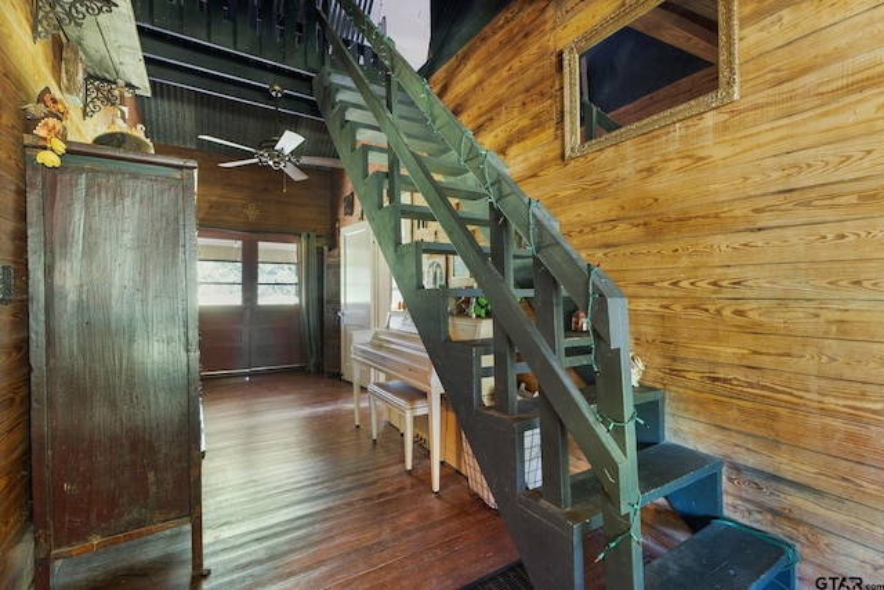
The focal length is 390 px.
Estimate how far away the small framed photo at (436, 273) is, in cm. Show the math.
Opposite edges: (434, 254), (434, 288)
Real span ≈ 32.2 cm
Apparent span = 288 - 254 = 34 px
Distance = focal length * real span / apparent span = 390 * 32.2 / 34 = 369.4 cm
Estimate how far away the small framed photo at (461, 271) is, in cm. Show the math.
Opposite edges: (457, 255), (457, 288)
Real span ≈ 28.0 cm
Apparent span = 288 - 255 = 33 px
Distance = focal length * real span / apparent span = 390 * 28.0 / 33 = 330.9 cm
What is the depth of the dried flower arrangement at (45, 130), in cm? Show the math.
Opposite edges: (40, 91), (59, 166)
Real span ≈ 28.7 cm
Apparent span = sqrt((59 - 40)^2 + (166 - 91)^2) = 77 px
Distance = focal length * real span / apparent span = 390 * 28.7 / 77 = 145.4 cm
